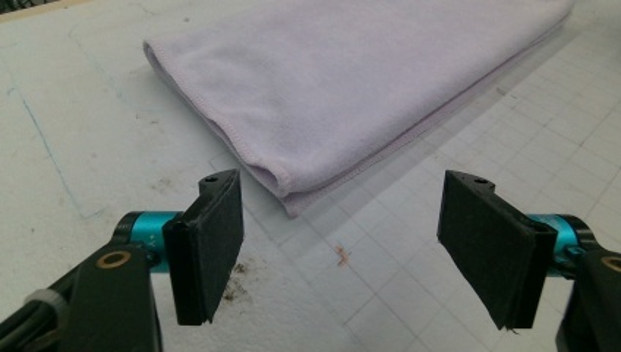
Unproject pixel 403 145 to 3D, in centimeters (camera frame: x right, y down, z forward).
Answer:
(6.0, -1.9, 20.5)

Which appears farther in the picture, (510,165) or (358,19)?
(358,19)

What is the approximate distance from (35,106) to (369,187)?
0.234 meters

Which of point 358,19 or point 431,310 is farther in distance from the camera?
point 358,19

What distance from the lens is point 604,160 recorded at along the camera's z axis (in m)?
0.204

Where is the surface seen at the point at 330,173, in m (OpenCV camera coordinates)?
(0.010, -0.001, 0.171)

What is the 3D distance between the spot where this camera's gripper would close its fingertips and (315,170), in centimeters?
5.4

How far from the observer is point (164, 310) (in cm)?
13.8

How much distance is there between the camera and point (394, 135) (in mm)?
198

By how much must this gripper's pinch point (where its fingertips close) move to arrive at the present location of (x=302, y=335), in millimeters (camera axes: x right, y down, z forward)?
(-13, 60, 20)

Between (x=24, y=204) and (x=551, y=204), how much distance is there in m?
0.292

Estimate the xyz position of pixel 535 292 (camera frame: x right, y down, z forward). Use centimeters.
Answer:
(4.9, 2.5, 6.9)

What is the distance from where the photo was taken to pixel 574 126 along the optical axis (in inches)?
8.78

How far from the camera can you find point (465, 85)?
230 mm

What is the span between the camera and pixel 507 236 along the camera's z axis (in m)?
0.074

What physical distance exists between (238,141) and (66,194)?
0.322 feet

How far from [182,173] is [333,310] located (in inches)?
4.47

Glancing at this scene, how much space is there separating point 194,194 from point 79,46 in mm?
200

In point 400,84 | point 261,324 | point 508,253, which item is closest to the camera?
point 508,253

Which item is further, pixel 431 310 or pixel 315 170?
pixel 315 170

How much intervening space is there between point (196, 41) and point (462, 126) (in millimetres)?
206

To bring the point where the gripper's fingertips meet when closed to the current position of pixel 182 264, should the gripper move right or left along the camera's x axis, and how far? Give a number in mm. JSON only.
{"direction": "left", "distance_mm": 38}

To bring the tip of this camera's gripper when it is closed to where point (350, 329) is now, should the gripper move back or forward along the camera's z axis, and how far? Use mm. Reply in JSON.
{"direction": "forward", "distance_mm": 23}

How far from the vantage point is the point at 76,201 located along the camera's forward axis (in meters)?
0.171

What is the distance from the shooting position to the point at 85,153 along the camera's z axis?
19.3 cm

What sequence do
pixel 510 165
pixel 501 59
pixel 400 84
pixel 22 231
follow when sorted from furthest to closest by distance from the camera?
1. pixel 501 59
2. pixel 400 84
3. pixel 510 165
4. pixel 22 231

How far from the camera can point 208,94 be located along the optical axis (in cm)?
21.1
